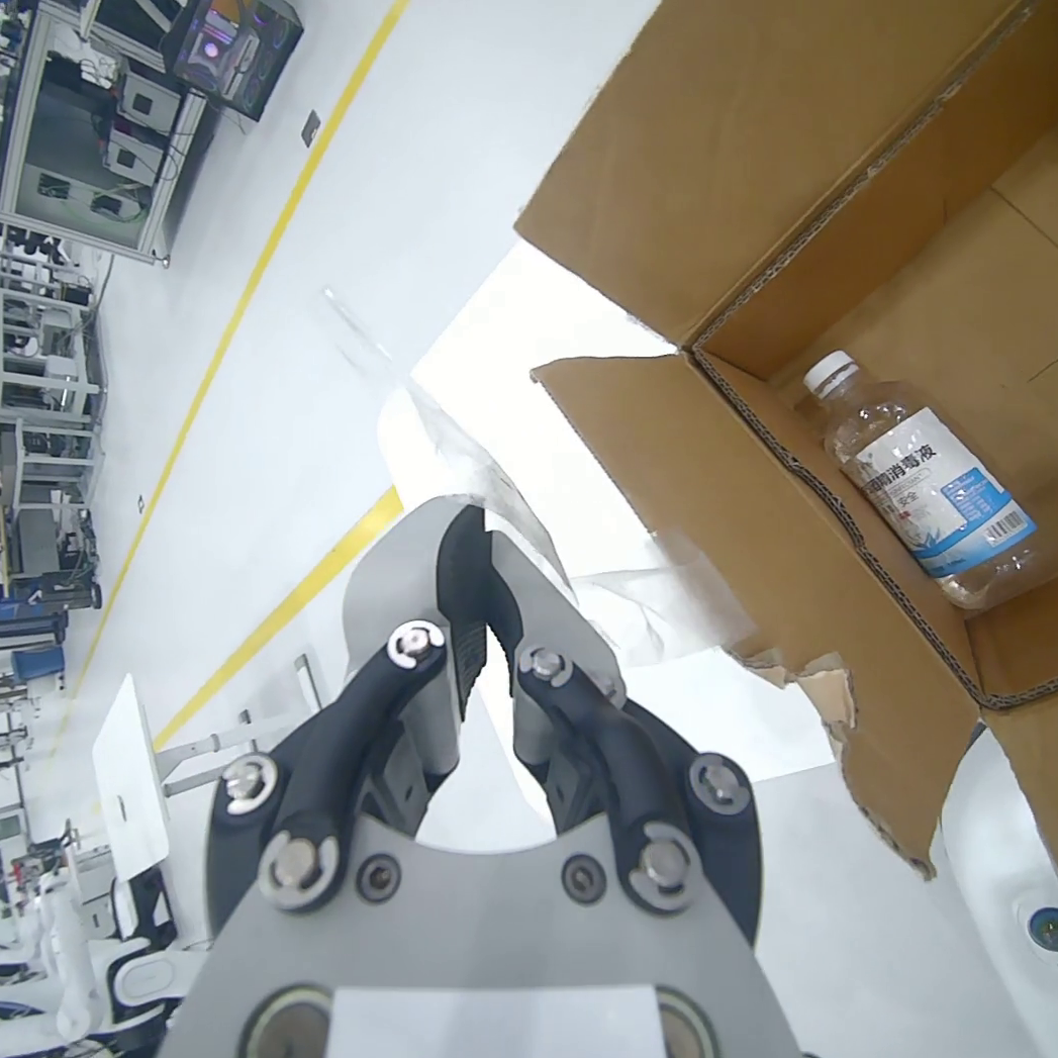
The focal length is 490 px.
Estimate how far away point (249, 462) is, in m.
2.215
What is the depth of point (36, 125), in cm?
217.0
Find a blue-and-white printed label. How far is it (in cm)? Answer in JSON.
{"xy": [930, 487], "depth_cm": 27.3}
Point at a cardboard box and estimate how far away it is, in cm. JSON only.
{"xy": [925, 190], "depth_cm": 24.4}
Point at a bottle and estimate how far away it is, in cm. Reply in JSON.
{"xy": [961, 523], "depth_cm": 26.5}
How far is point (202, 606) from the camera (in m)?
2.588
